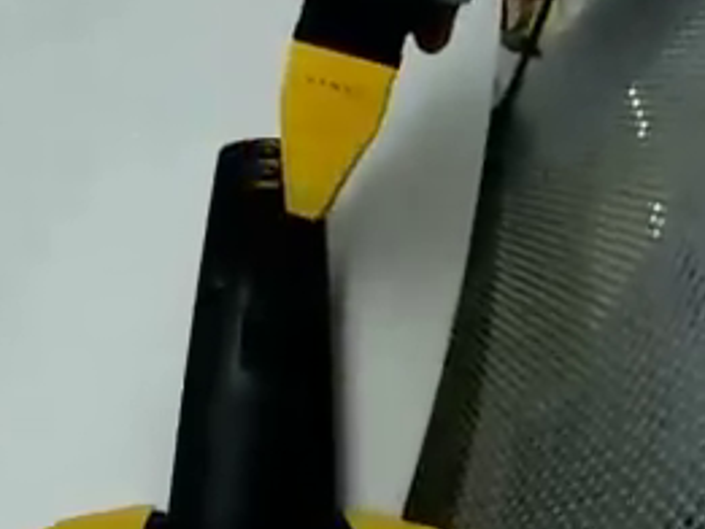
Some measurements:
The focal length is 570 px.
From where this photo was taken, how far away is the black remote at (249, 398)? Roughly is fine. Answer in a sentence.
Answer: I'd say 133 mm.
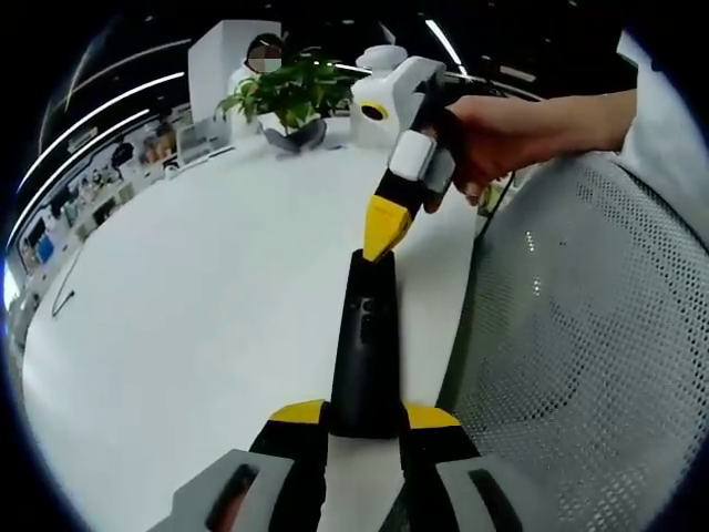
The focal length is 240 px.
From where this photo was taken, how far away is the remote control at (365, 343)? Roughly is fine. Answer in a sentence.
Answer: I'd say 123 mm.
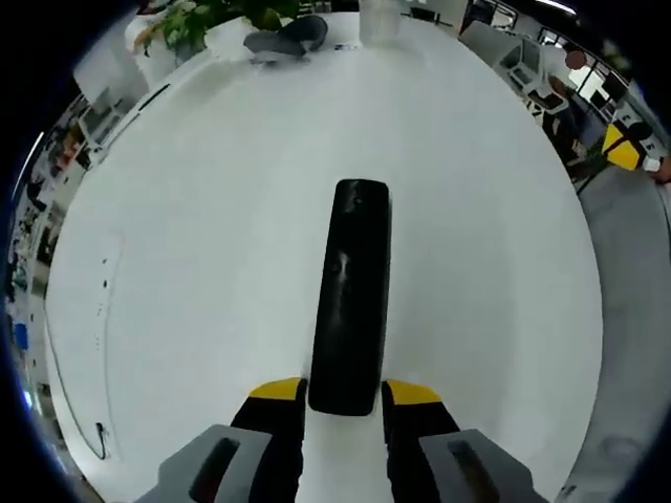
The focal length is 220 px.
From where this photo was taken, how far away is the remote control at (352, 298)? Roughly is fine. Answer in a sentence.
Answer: I'd say 114 mm.
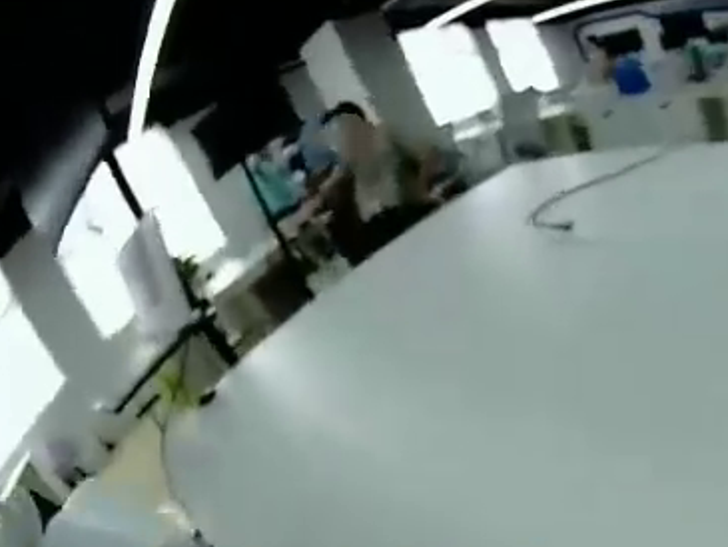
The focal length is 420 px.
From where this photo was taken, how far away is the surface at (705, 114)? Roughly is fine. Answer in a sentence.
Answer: I'd say 1784 mm.
